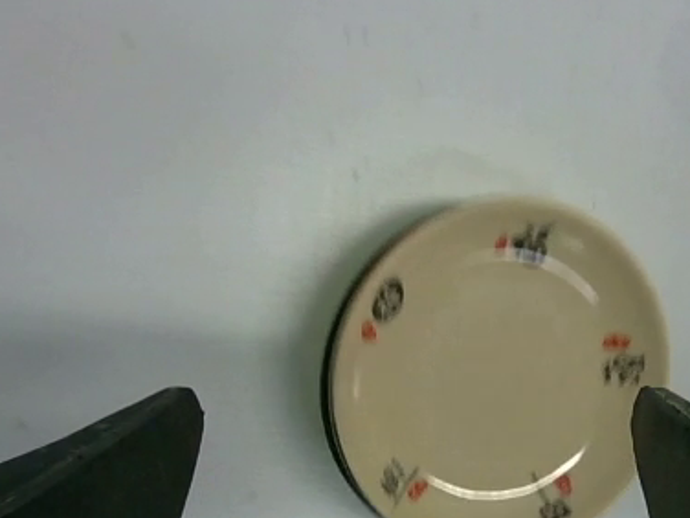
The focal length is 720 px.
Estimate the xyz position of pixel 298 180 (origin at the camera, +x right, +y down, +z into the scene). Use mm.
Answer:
(-18, -32, 305)

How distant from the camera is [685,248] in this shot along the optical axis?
346 mm

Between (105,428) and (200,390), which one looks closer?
(105,428)

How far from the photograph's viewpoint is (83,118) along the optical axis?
28.9 cm

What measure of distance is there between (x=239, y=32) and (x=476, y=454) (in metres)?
0.199

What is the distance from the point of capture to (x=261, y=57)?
0.303 meters

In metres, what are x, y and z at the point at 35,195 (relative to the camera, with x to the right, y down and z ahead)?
(-0.113, -0.023, 0.285)

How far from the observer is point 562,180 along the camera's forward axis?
1.086ft

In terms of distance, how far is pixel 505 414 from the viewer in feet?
0.996

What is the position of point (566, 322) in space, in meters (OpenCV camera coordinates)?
(0.098, 0.028, 0.308)

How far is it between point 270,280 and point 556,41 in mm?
170

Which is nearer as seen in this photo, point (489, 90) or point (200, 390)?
point (200, 390)

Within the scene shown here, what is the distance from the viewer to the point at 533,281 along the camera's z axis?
305 millimetres

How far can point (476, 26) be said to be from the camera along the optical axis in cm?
32.2

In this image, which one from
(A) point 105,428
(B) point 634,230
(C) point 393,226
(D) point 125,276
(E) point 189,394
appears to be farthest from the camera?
(B) point 634,230

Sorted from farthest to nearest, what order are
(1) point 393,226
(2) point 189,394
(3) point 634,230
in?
(3) point 634,230 → (1) point 393,226 → (2) point 189,394

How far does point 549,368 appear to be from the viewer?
0.308 meters

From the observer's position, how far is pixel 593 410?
31.0 cm

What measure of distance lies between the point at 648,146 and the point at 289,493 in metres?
0.235

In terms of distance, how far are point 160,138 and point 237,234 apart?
46 millimetres

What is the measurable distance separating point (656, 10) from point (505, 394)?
0.201 m

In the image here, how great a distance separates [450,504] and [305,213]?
0.137m

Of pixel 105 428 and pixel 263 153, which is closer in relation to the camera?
pixel 105 428
